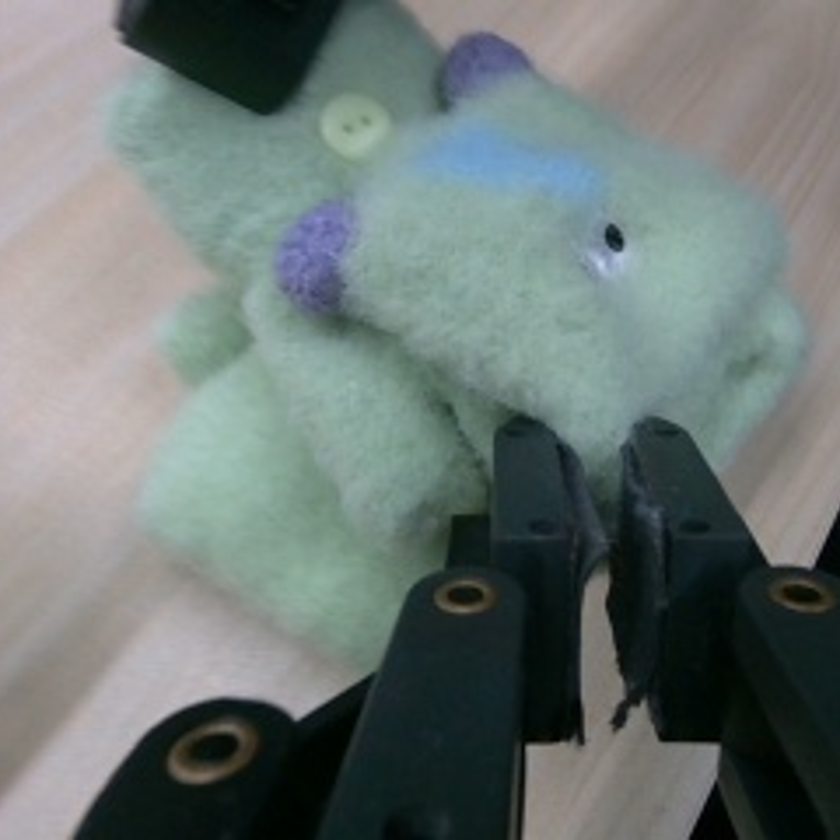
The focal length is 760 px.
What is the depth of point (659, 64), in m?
0.209
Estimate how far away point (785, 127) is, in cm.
19.8
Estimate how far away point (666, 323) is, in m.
0.116
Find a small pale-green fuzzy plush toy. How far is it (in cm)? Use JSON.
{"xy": [484, 264], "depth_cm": 11.0}
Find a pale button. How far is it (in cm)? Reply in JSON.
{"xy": [351, 117], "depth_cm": 12.2}
